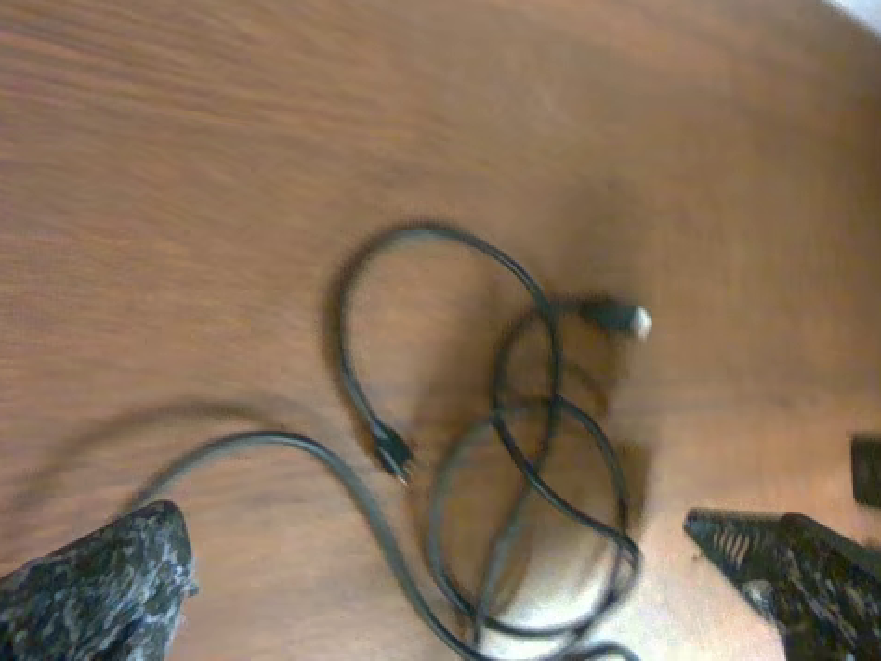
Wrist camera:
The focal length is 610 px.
hmm, the small plug seen at [623, 318]... left of my hand or right? Answer: From what I can see, right.
Suppose you drive the end effector forward by 0.14m. Would you still come up short of the small plug seen at [623, 318]? Answer yes or no. Answer: Yes
